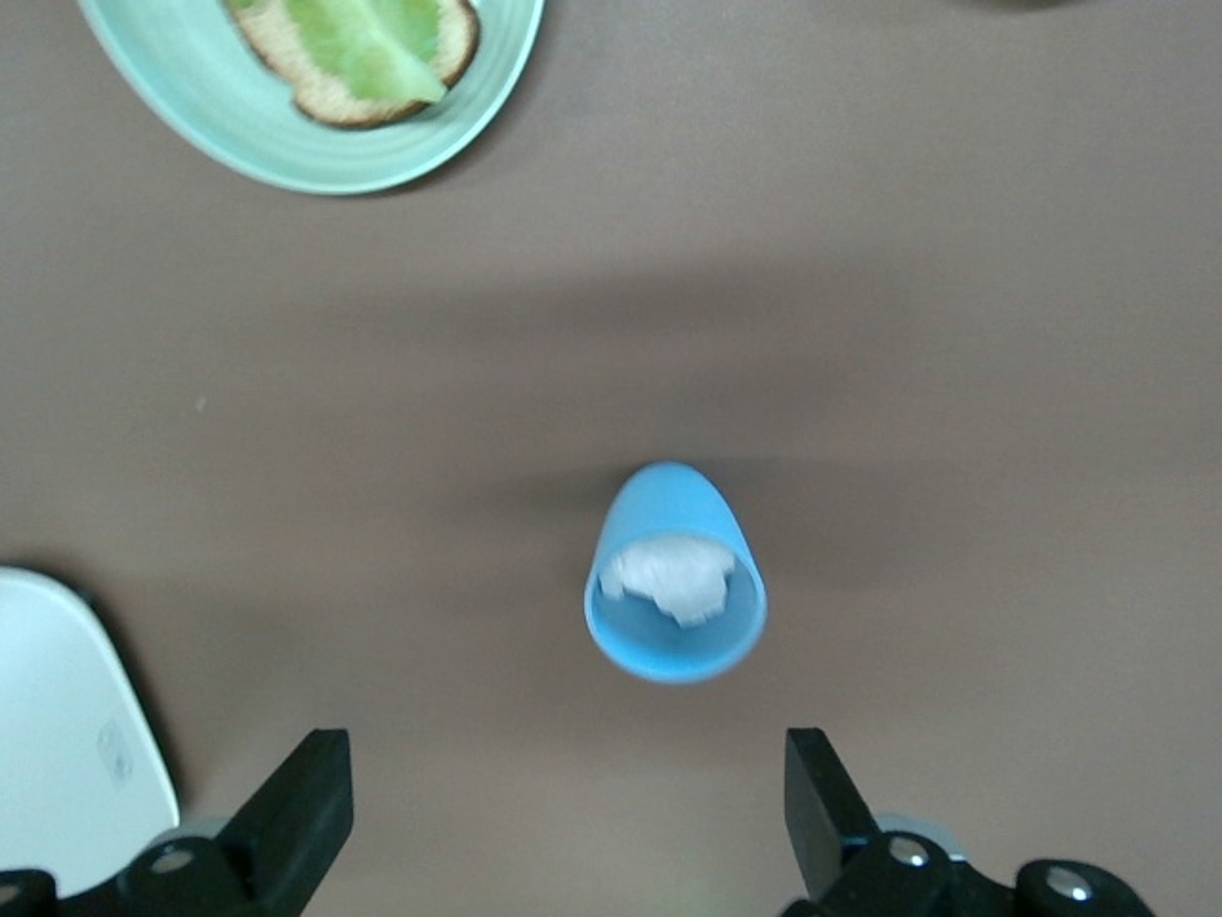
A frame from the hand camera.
Looking through the camera, the blue cup is about 35.8 cm away.
The blue cup is approximately 7.8 cm in width.
The 3D distance between the blue cup near (669, 497) and the plate near (180, 52) comes to 29.7 cm.
